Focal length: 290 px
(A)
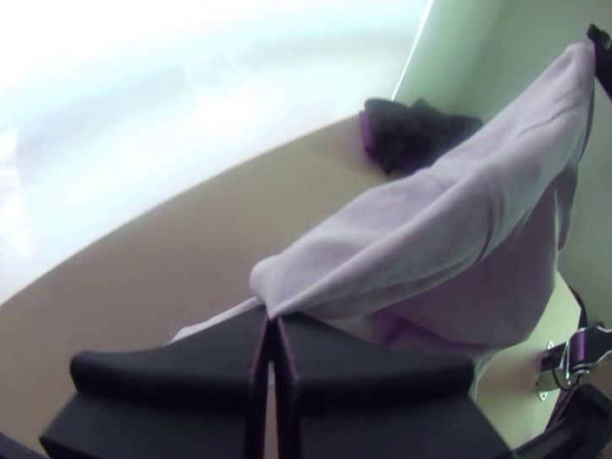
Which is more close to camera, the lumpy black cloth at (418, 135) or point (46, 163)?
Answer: point (46, 163)
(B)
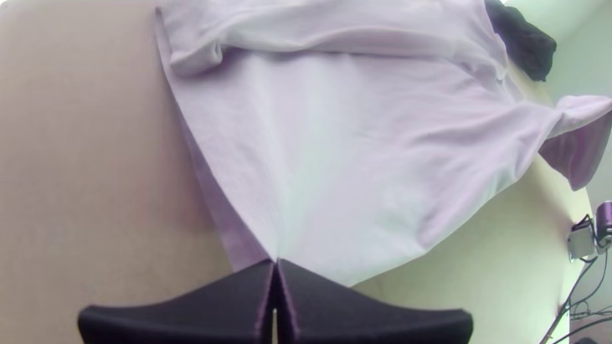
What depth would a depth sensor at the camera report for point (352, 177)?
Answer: 24.0 centimetres
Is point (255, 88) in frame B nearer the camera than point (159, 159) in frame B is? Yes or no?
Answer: no
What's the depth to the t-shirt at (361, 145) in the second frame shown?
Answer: 26.2 centimetres
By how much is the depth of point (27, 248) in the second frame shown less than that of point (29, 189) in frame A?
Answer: 14.5 centimetres
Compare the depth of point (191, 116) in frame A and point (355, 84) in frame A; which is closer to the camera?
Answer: point (191, 116) in frame A
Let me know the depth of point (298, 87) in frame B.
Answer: 26.7 centimetres
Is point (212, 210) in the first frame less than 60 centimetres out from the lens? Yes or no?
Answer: yes
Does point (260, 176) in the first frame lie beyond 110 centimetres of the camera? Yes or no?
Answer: no
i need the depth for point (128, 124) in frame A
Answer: 37.1 centimetres
